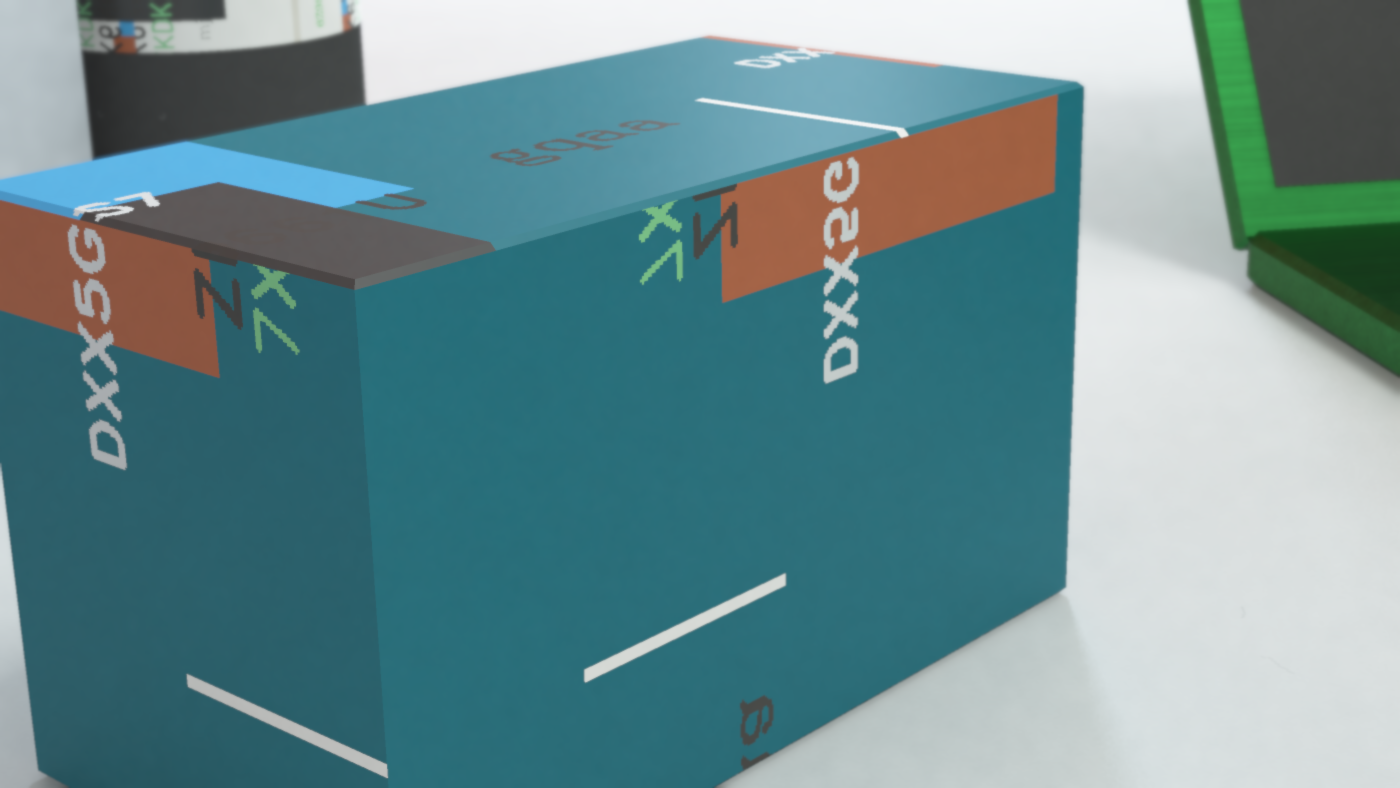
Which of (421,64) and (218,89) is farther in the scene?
(421,64)

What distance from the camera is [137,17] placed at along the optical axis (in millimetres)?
577

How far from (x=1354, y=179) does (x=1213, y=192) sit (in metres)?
0.081

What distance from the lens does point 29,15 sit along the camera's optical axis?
542 mm

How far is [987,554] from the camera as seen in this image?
321 millimetres

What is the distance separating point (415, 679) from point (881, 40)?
1.996 ft

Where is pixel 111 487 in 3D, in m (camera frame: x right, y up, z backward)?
(-0.068, -0.011, -0.260)

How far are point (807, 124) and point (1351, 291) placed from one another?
0.657 feet

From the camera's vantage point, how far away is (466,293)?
0.763ft

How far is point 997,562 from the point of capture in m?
0.323

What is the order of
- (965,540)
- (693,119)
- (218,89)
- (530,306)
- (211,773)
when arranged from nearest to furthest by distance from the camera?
(530,306)
(211,773)
(693,119)
(965,540)
(218,89)

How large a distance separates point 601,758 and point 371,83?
0.520m

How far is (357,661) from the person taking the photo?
23.6cm

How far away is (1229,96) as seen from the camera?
0.506m

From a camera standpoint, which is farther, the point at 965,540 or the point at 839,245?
the point at 965,540

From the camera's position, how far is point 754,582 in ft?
0.919

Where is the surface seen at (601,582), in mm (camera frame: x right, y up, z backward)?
(-11, -22, -258)

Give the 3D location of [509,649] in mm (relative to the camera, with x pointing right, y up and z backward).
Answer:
(-21, -28, -248)

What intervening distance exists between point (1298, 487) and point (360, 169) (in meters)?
0.185

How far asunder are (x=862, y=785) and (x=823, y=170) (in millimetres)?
77

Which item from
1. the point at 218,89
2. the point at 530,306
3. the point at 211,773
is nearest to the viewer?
the point at 530,306

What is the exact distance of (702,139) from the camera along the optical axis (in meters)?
0.282
